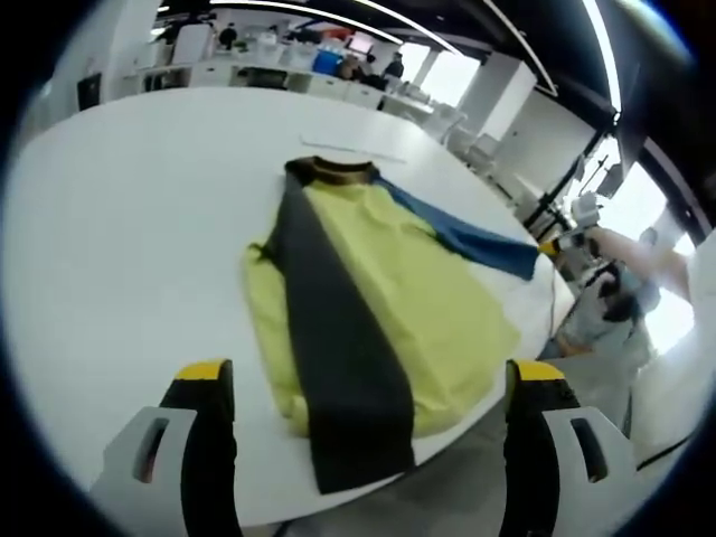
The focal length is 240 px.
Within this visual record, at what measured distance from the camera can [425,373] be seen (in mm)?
211

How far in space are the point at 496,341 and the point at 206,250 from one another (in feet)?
1.27

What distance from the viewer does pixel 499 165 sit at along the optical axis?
4379 mm

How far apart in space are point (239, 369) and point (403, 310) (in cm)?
17.6

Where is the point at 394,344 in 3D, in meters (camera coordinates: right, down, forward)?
(0.027, 0.081, 0.226)

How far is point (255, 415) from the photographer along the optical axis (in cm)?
14.2

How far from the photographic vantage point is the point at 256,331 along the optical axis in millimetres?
188

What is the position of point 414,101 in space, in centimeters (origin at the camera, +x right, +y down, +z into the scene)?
(74.3, -254.1, 308.0)

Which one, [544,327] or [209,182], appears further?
[544,327]

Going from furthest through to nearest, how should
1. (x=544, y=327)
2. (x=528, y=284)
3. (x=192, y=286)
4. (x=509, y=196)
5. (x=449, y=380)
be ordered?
(x=509, y=196) > (x=528, y=284) > (x=544, y=327) > (x=449, y=380) > (x=192, y=286)

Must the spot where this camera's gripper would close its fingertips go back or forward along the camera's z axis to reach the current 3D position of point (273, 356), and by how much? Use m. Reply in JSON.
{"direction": "forward", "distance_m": 0.053}

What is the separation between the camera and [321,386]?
16.1 cm

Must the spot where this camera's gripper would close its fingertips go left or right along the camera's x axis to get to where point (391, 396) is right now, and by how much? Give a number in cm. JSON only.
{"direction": "right", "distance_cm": 2.2}

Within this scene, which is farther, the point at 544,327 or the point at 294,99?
the point at 294,99

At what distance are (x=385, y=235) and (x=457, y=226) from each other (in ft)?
0.66

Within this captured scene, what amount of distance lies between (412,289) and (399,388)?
0.13 meters

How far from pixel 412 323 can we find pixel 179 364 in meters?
0.23

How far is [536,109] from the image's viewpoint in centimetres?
324.5

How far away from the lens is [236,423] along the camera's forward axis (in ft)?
0.43

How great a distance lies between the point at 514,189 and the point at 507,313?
16.720 feet

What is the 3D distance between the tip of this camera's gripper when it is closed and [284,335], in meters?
0.10

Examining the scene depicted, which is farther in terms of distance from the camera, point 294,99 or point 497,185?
point 497,185

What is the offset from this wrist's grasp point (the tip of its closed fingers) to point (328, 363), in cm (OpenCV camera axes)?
(-2.9, 3.2, 5.7)

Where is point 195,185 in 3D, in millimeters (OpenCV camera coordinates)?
(-254, -113, 269)

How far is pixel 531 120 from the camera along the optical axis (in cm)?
342.2

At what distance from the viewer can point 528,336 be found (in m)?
0.34

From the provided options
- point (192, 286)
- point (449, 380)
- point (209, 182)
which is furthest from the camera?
point (209, 182)
